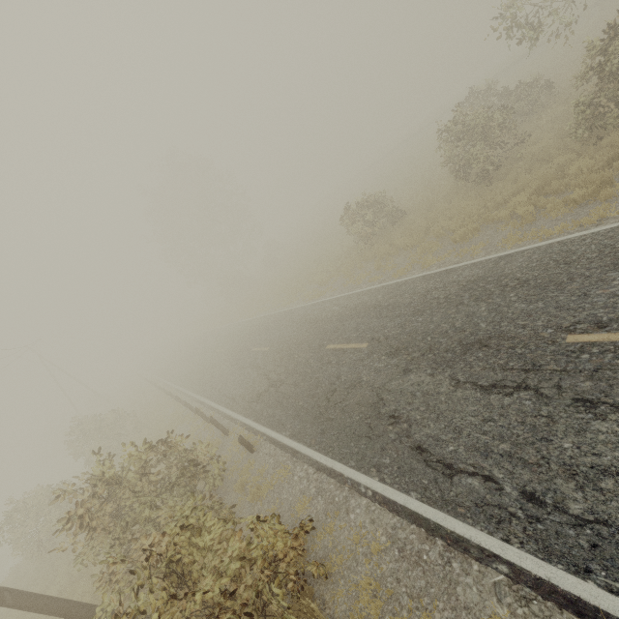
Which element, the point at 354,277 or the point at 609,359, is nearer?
the point at 609,359

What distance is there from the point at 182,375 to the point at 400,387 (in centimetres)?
2276

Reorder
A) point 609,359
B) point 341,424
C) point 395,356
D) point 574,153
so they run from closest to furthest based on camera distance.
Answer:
1. point 609,359
2. point 341,424
3. point 395,356
4. point 574,153

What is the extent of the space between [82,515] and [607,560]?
27.0 ft

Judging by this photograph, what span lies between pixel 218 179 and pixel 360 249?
3158 cm

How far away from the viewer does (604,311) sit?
17.9ft

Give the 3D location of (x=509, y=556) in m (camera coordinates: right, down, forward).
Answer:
(2.55, 3.15, 3.95)

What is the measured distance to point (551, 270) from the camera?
7094mm

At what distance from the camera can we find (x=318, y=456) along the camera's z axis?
25.2ft

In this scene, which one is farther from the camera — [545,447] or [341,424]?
[341,424]

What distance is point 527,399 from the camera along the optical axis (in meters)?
5.18

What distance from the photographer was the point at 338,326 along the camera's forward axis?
1246 cm

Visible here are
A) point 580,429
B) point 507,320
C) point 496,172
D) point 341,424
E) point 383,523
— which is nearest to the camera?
point 580,429

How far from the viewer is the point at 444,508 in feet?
16.0

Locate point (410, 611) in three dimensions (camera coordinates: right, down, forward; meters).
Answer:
(1.41, 4.22, 4.32)

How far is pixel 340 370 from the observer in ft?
32.0

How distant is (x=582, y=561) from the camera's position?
3494mm

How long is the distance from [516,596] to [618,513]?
1546 millimetres

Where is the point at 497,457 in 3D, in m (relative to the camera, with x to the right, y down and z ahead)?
(2.95, 2.33, 4.85)

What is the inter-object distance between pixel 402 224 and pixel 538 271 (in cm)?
1077

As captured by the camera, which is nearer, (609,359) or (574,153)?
(609,359)

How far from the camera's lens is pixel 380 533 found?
5402 millimetres
